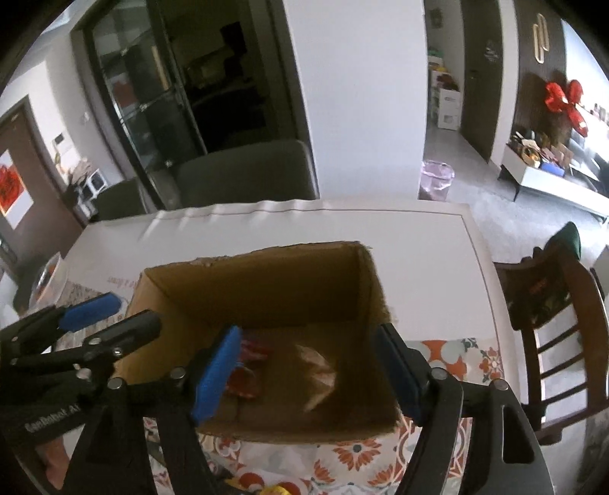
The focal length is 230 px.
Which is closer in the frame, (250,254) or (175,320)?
(250,254)

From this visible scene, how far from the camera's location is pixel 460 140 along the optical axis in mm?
2219

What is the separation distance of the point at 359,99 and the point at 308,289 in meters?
1.053

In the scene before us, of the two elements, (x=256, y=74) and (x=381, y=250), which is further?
(x=256, y=74)

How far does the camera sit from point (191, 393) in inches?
2.59

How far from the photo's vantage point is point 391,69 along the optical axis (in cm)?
73.3

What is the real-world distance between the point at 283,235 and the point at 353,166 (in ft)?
3.082

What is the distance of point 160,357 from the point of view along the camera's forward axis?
0.693 feet

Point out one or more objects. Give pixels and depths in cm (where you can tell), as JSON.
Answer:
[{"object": "small container", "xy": [48, 280]}, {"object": "wooden chair", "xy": [552, 324]}, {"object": "beige fortune biscuit pack", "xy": [316, 369], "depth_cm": 22.1}, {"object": "red pack", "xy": [247, 366], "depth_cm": 26.7}]

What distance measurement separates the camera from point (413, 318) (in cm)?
29.1

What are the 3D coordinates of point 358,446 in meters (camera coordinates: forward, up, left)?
(0.201, -0.208, -0.057)

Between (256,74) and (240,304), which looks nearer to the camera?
(240,304)

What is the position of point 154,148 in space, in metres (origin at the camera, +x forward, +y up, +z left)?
(1.329, 0.854, 1.154)

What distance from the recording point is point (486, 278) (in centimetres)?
30.0

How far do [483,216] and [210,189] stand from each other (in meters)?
1.760

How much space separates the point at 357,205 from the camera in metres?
0.456

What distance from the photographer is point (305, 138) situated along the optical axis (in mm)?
1097

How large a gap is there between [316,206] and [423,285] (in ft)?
0.870
